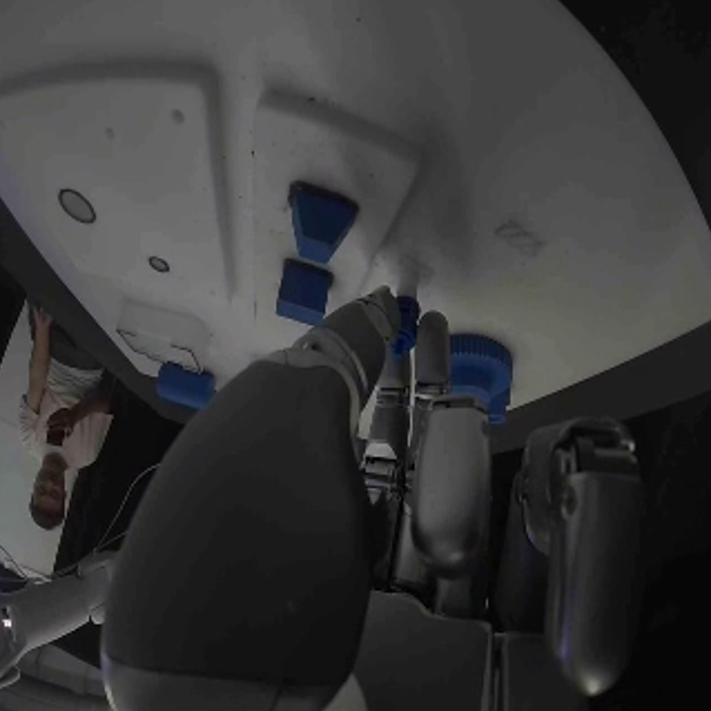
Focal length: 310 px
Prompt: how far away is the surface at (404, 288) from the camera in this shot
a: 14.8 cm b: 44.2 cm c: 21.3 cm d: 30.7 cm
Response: a

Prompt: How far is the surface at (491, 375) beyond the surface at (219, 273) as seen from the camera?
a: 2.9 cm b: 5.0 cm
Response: a

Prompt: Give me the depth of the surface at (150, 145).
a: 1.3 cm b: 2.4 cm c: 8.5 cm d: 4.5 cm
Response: c

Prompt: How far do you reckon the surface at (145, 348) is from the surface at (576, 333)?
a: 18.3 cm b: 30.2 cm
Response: b

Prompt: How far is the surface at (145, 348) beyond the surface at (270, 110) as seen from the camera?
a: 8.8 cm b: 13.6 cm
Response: b

